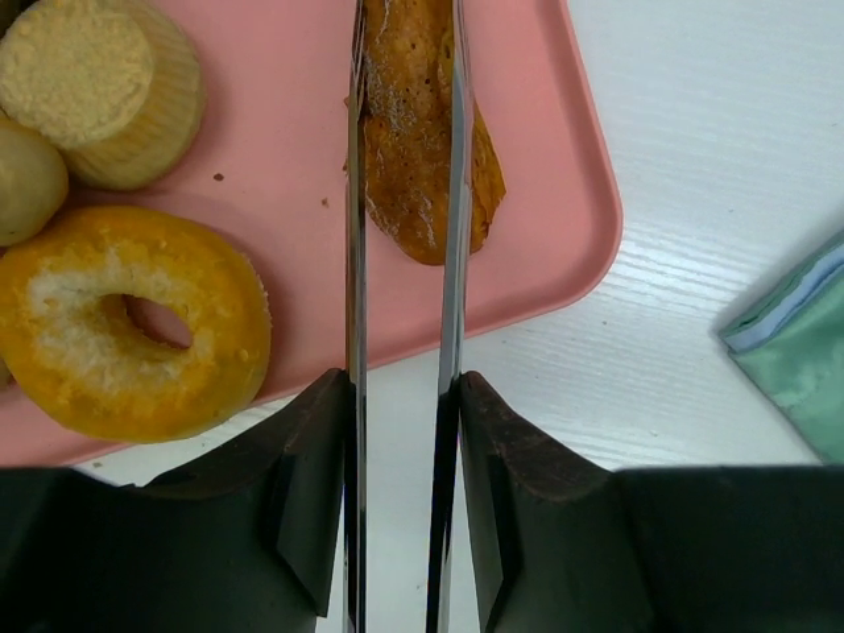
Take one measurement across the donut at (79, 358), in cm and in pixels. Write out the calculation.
Real size ≈ 8.2 cm
Opposite edges: (135, 207), (135, 442)
Apparent size = 442 − 207 = 235 px
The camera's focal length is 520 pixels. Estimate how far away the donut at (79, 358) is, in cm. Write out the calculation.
Distance = focal length × real size ÷ apparent size = 520 × 8.2 ÷ 235 = 18.1 cm
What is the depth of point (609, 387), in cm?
21.8
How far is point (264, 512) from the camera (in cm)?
7.1
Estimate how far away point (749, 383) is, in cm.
21.8
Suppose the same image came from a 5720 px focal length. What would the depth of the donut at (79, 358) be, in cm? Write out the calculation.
Distance = focal length × real size ÷ apparent size = 5720 × 8.2 ÷ 235 = 199.6 cm
